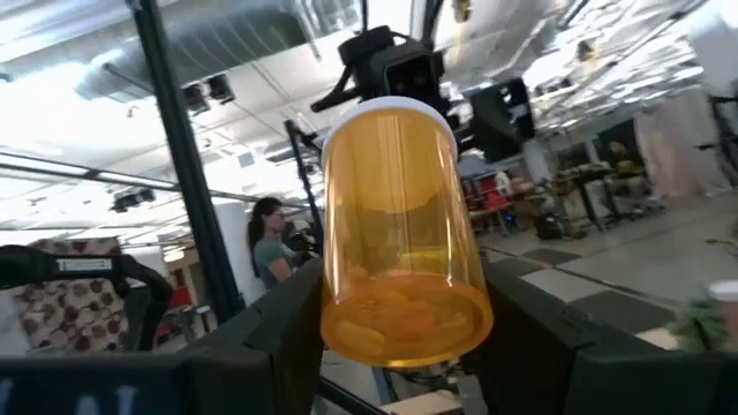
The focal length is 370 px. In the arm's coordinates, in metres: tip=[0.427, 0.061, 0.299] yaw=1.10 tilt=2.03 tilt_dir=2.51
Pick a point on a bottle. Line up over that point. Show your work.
Bottle: at (401, 231)
Going straight down, the gripper lands at: (404, 267)
Gap right in the picture ≈ 0.001 m
Gap up in the picture ≈ -0.020 m (as if seen from straight overhead; perspective puts the point's pixel above the landing spot)
Picture right, in the arm's axes = (cos(yaw), sin(yaw)) = (cos(1.10), sin(1.10)) = (0.454, 0.891)
Picture up, in the arm's axes = (-sin(yaw), cos(yaw)) = (-0.891, 0.454)
Move = gap right × picture right + gap up × picture up = 0.001 × (0.454, 0.891) + (-0.020) × (-0.891, 0.454) = (0.018, -0.008) m
Goal = tip + move = (0.427, 0.061) + (0.018, -0.008) = (0.445, 0.053) m
Distance to move = √(0.018² + (-0.008)²) = 0.01970 m
Already lined up (within 0.02 m)? 0.01970 < 0.02, so yes
